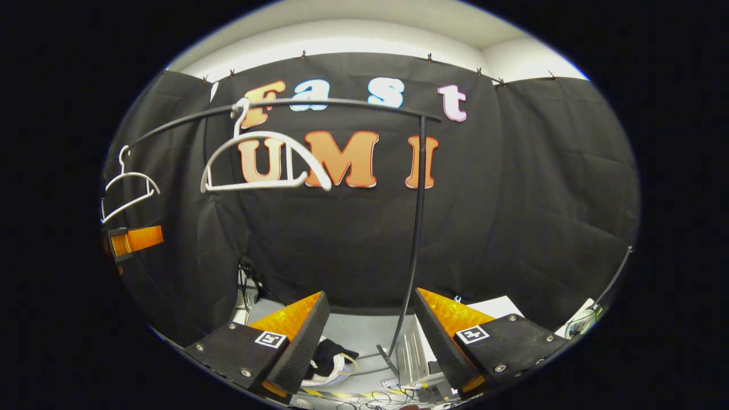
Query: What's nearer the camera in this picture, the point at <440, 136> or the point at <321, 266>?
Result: the point at <440, 136>
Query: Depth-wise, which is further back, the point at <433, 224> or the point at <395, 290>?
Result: the point at <395, 290>
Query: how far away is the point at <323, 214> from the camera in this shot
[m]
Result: 1.015 m
